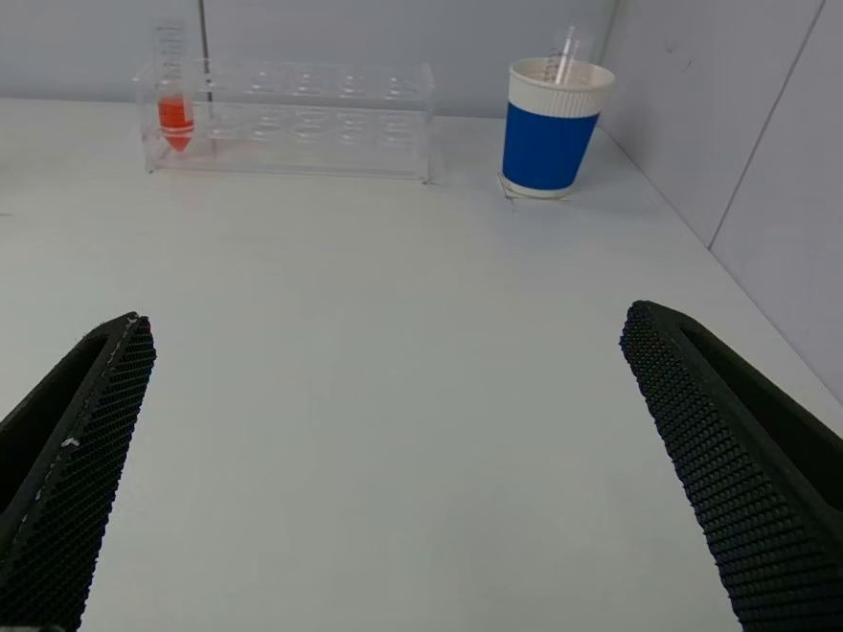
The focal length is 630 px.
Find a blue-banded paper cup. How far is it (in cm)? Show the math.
Position in the image: (554, 108)
Edges: (550, 197), (561, 84)
Span in the image = √((561 − 550)² + (197 − 84)²) = 114 px
True span ≈ 8.9 cm
Depth = focal length × true span ÷ span in the image = 630 × 8.9 ÷ 114 = 49.2 cm
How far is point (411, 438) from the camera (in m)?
0.293
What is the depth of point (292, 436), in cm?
29.1
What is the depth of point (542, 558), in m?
0.244
